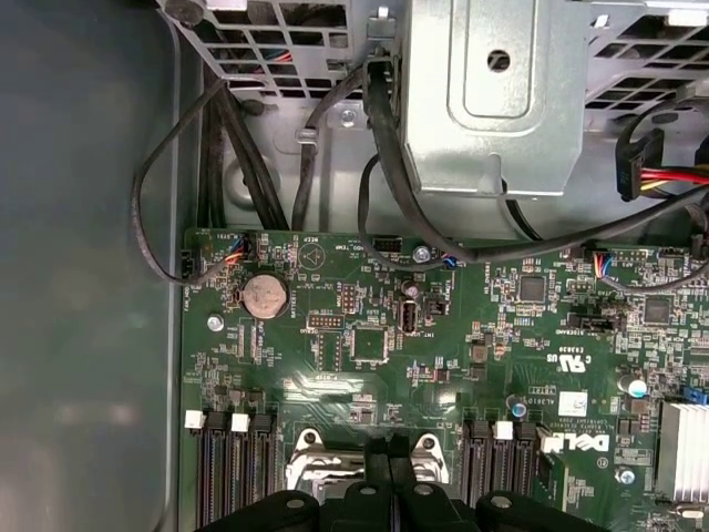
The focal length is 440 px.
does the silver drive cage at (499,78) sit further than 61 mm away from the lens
Yes.
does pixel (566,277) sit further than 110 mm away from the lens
Yes.
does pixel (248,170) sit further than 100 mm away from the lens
Yes.
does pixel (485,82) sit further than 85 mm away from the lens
Yes.
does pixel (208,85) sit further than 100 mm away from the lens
Yes.
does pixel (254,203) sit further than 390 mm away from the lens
No.
